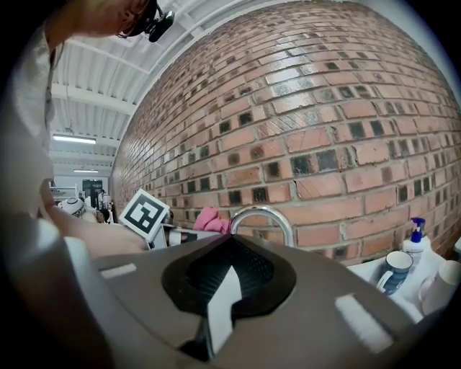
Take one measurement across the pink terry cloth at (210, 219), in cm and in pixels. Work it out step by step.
Physical span ≈ 7.3 cm
Edges: (197, 217), (230, 222)
Span in the image = sqrt((230 - 197)^2 + (222 - 217)^2) = 33 px
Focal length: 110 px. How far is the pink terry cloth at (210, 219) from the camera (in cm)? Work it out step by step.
Distance from the camera = focal length * physical span / span in the image = 110 * 7.3 / 33 = 24.3 cm
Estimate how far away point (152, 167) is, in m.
0.64
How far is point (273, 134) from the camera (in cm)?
27.3
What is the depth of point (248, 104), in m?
0.31
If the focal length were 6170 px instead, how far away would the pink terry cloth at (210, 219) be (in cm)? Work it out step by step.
Distance from the camera = focal length * physical span / span in the image = 6170 * 7.3 / 33 = 1364.9 cm
